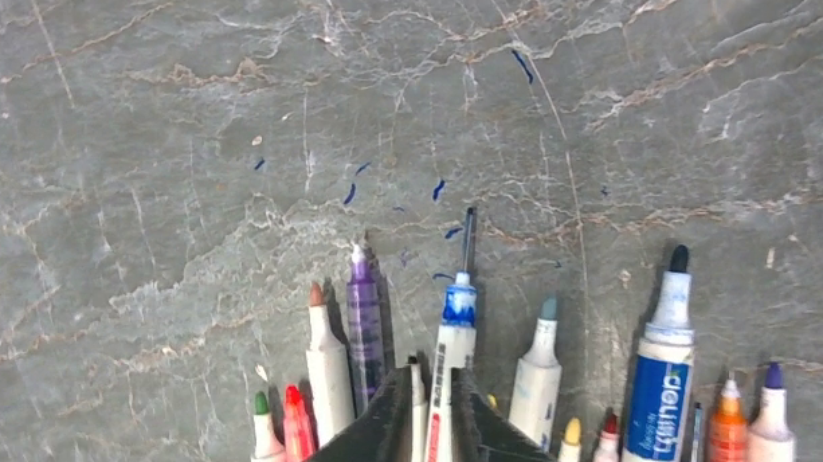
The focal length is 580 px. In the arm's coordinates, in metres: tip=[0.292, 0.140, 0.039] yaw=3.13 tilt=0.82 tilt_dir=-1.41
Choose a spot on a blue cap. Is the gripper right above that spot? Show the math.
Blue cap: at (775, 368)
Spot straight below the gripper: (451, 359)
Offset right in the image ≈ 0.091 m
Offset up in the image ≈ 0.001 m
Image right, in the arm's axes = (cos(yaw), sin(yaw)) = (cos(3.13), sin(3.13)) = (-1.000, 0.012)
Image up, in the arm's axes = (-sin(yaw), cos(yaw)) = (-0.012, -1.000)
Move = offset right * image right + offset up * image up = 0.091 * (-1.000, 0.012) + 0.001 * (-0.012, -1.000) = (-0.091, 0.000) m
Target = tip + move = (0.292, 0.140) + (-0.091, 0.000) = (0.201, 0.140) m
Length of the move = sqrt((-0.091)^2 + 0.000^2) = 0.091 m
Lined up (within 0.02 m)? 0.091 >= 0.02, so no
